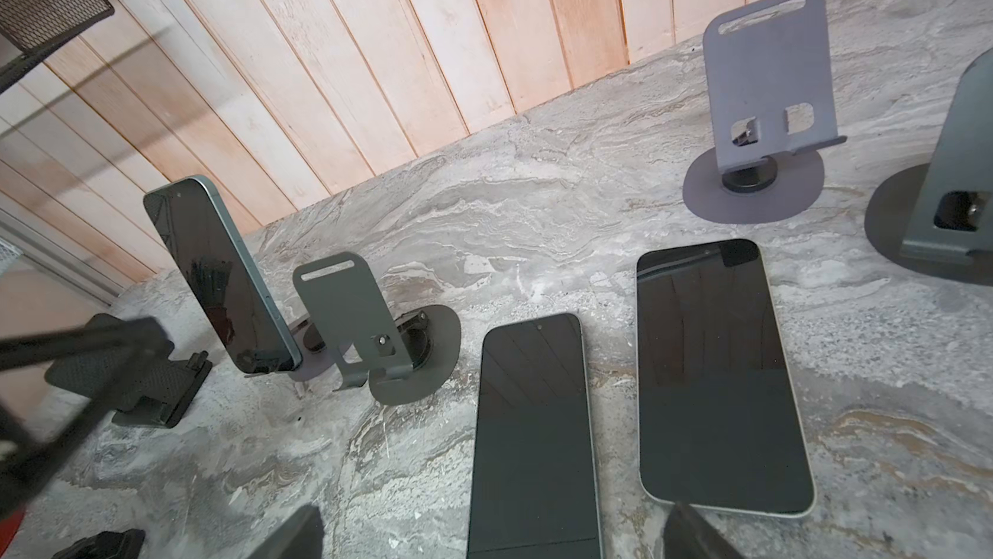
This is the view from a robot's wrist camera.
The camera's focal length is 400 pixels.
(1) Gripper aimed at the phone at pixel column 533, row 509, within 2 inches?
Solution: no
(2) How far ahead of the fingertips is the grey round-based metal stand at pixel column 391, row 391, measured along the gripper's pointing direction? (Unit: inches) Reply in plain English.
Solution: The grey round-based metal stand at pixel column 391, row 391: 7.1 inches.
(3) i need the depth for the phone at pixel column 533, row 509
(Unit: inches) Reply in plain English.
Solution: Approximately 8.2 inches.
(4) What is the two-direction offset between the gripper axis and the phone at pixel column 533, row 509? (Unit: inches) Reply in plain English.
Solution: To line the gripper up with the phone at pixel column 533, row 509 in its own frame, it should move 0.9 inches right and 3.9 inches down.
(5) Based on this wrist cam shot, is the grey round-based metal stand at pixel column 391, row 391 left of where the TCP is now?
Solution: yes
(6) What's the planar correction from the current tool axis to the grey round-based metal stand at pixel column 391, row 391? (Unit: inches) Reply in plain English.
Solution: The alignment correction needed for the grey round-based metal stand at pixel column 391, row 391 in the end effector's frame is 2.9 inches left and 4.2 inches down.
